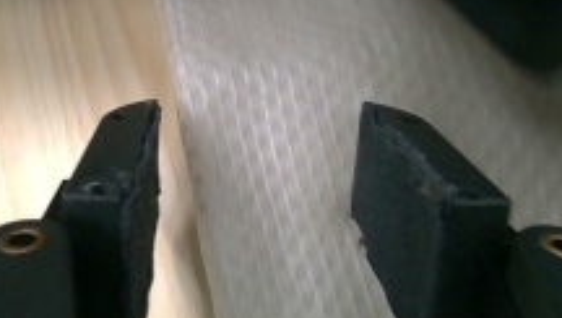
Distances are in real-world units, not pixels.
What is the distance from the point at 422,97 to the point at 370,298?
4.2 cm

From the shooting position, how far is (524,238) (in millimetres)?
70

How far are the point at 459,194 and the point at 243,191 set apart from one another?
0.184 ft

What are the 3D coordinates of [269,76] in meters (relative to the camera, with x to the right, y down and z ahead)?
(-0.003, -0.018, 0.123)

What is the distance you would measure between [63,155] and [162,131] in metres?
0.024

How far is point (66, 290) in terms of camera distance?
60 mm

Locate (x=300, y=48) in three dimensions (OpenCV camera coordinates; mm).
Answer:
(4, -24, 125)

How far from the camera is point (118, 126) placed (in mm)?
87

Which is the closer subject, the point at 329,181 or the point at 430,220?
the point at 430,220

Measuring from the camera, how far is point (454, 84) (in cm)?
12.3

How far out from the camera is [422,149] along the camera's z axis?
7.9 centimetres

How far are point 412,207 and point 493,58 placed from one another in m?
0.061

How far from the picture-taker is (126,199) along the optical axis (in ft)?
0.234

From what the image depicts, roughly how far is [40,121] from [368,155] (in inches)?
3.09

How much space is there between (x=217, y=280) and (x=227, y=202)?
1.6 centimetres

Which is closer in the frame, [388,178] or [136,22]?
[388,178]

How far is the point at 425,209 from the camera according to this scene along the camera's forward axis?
0.073 m

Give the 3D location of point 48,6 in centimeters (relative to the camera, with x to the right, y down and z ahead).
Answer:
(-5.9, -3.8, 13.3)

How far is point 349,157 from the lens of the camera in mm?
120

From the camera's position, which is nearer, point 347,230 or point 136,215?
point 136,215

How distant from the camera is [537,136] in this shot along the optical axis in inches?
4.72
